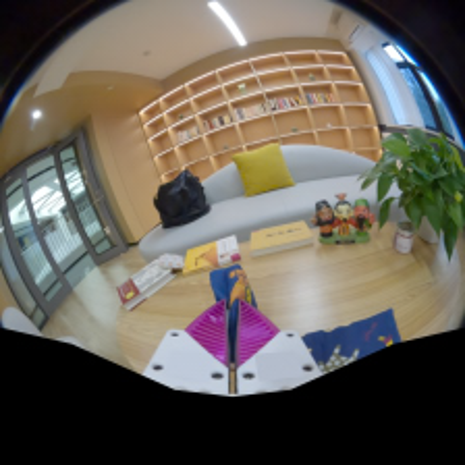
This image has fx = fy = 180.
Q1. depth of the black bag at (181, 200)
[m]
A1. about 1.181 m

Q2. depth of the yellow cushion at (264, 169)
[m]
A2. about 1.338 m

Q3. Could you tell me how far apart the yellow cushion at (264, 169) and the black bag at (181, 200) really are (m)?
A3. about 0.670 m

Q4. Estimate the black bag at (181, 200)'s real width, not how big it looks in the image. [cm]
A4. about 35.5 cm

